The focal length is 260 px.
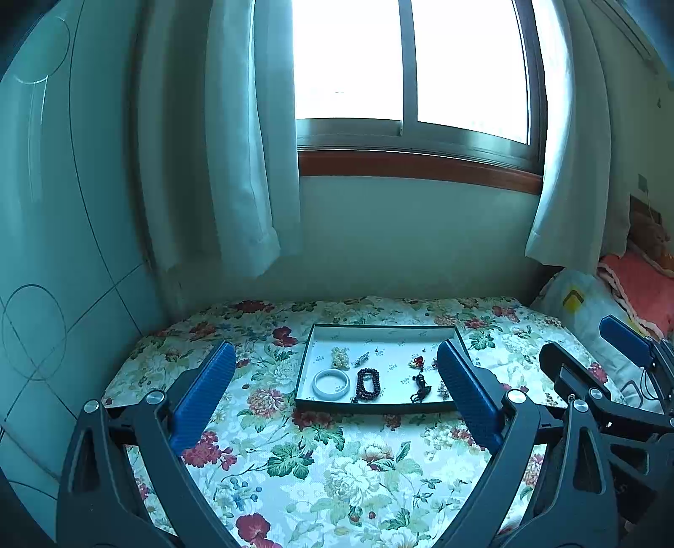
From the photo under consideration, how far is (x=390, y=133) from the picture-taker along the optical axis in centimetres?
74.4

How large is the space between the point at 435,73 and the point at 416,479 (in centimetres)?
105.4

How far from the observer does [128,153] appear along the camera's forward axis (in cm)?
51.3

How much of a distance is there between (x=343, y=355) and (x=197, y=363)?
329mm

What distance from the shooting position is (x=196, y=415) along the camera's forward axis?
75 mm

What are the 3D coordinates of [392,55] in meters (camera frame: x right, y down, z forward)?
(0.179, -0.699, 0.606)

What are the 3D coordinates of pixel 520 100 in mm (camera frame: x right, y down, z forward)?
(704, -658, 636)

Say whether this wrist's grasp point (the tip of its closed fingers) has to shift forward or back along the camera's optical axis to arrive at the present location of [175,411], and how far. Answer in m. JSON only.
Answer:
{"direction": "back", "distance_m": 0.064}

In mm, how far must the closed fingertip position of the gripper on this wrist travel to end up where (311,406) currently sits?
333

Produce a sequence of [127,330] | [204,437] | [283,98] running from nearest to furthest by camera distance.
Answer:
[204,437]
[283,98]
[127,330]

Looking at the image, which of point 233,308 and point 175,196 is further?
point 233,308

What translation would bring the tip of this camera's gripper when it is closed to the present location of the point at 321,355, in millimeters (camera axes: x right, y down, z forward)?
(-33, 142, 406)

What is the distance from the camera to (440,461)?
0.988 ft

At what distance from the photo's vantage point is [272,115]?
501 millimetres

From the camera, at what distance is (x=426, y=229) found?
2.425ft

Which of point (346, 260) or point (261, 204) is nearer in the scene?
point (261, 204)

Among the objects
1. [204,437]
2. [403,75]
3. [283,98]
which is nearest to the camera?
[204,437]

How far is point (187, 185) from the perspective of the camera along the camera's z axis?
58.4 centimetres

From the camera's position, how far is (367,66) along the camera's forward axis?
635 mm

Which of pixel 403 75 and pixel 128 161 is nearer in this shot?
pixel 128 161

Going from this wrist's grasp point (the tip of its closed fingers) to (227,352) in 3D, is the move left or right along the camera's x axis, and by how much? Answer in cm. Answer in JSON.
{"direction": "left", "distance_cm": 5.0}

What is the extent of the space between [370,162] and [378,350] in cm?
47.8

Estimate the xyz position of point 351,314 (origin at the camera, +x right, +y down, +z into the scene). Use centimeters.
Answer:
(3.8, 11.1, 67.7)

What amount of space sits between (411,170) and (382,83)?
0.327m

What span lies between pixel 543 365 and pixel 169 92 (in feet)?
2.617

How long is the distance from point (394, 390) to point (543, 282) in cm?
81.1

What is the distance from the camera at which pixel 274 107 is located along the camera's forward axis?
19.48 inches
